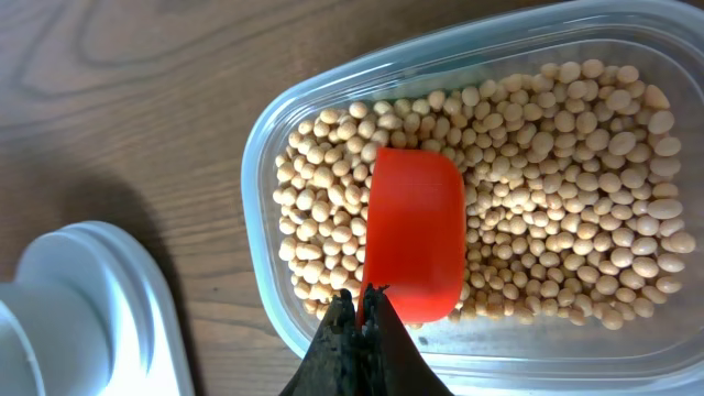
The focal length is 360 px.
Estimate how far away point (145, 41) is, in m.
0.254
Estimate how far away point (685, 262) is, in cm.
10.8
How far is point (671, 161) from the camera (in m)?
0.108
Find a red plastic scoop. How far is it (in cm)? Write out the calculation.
Position in the image: (414, 262)
Opposite edges: (409, 322), (423, 152)
Apparent size = √((423 − 409)² + (322 − 152)²) = 171 px
True size ≈ 5.6 cm
Depth = focal length × true size / apparent size = 360 × 5.6 / 171 = 11.8 cm
